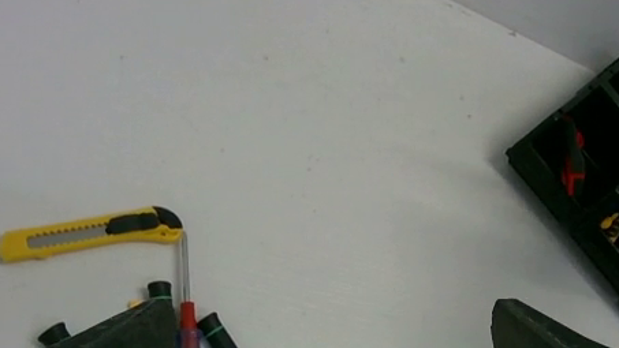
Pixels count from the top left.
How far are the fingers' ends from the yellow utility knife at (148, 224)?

30.5 cm

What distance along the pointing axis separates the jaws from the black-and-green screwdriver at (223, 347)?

11.6 cm

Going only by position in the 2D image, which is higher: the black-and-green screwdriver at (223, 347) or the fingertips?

the fingertips

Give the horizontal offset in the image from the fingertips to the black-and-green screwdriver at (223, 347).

9.1 cm left

